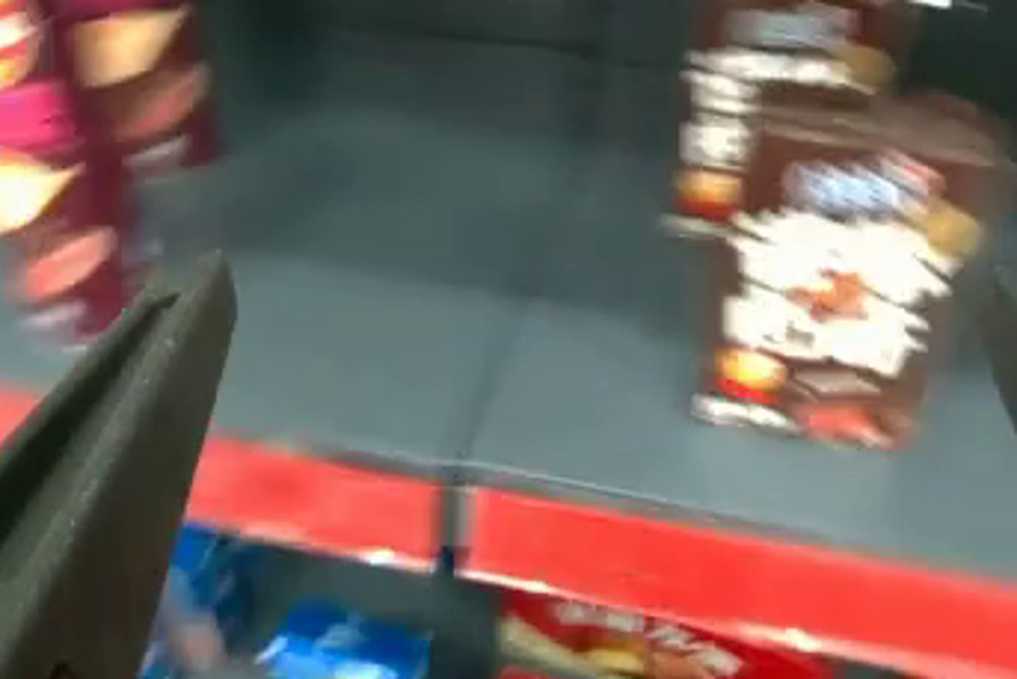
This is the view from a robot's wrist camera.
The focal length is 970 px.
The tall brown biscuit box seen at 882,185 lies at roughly 0.34 meters from the camera.
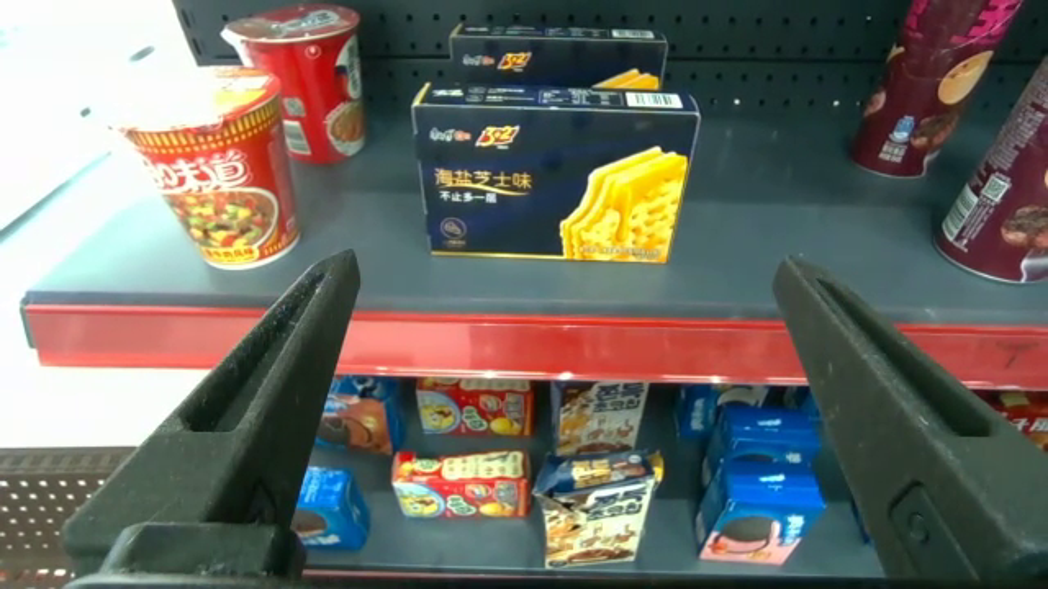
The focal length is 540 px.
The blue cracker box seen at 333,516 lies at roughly 0.56 meters from the camera.
